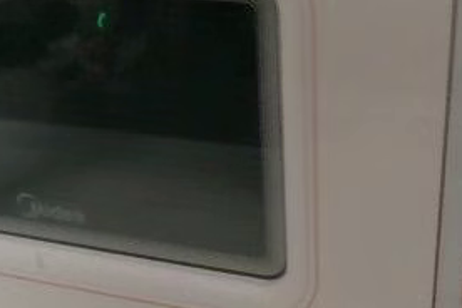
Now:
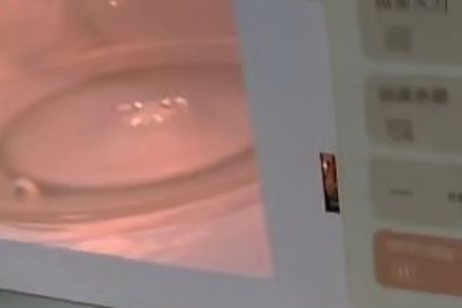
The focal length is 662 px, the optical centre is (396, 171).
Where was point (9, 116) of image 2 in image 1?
hidden
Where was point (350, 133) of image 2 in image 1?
[460, 178]
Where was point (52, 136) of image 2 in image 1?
hidden
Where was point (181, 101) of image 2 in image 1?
hidden
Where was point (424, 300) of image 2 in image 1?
out of view
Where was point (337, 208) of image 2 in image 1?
[432, 243]
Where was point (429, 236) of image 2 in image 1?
out of view
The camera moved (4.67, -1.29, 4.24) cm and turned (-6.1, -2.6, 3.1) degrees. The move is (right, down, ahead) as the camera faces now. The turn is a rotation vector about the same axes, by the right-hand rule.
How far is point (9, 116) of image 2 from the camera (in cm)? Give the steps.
In image 1: hidden, so can't triangulate
Estimated depth ≈ 40.6 cm
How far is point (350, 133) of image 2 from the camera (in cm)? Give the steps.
In image 1: (460, 178)
Lens distortion: small
With the camera's turn undone = (460, 178) rotated by (6.1, 2.6, -3.1) degrees = (489, 103)
Shift in x = 489 - 350 = 139 px
Pixels from centre = 489 - 396 = 93 px
Depth = (focal length · move right - pixels from centre · move ahead) / shift = (662 · 4.67 - 93 · 4.24) / 139 = (3091.54 - 394.32) / 139 = 2697.22 / 139 = 19.4 cm
